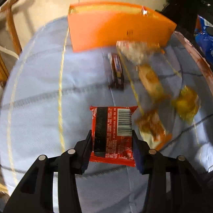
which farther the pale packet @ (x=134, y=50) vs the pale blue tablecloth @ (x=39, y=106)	the pale packet
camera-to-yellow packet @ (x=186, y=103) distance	6.7 inches
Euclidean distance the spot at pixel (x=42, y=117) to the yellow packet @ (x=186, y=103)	12.7 inches
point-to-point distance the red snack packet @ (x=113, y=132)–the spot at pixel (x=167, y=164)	2.5 inches
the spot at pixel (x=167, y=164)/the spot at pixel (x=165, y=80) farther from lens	the spot at pixel (x=165, y=80)
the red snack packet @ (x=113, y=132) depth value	4.0 inches
